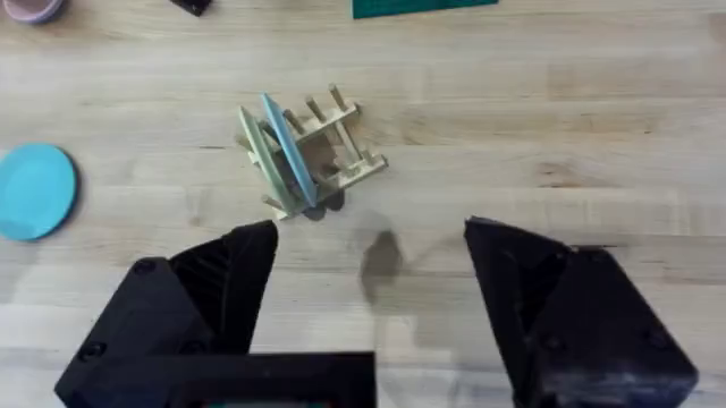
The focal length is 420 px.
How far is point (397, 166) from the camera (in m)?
0.438
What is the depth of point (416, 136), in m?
0.441
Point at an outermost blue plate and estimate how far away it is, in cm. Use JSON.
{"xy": [39, 186], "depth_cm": 48.6}
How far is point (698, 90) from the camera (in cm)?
41.1
